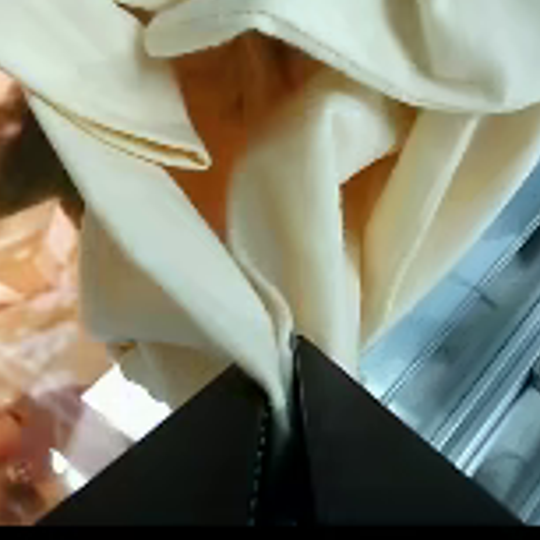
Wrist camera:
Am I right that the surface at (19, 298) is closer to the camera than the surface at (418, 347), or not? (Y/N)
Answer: Y
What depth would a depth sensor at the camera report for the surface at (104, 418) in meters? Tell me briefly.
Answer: 0.285 m.
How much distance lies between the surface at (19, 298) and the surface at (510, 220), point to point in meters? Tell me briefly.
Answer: It's about 0.271 m.
